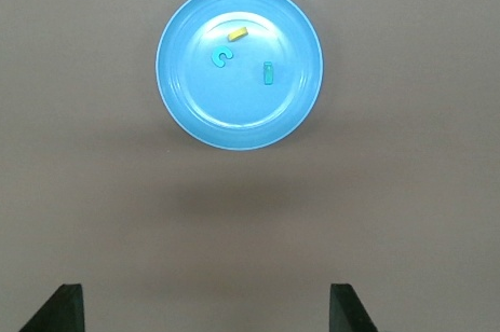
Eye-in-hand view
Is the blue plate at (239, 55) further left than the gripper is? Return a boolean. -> False
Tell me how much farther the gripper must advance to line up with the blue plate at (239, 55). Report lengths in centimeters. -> 36.2 cm
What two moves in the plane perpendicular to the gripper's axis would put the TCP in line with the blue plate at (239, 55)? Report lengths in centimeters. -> 1.5 cm right, then 12.9 cm up
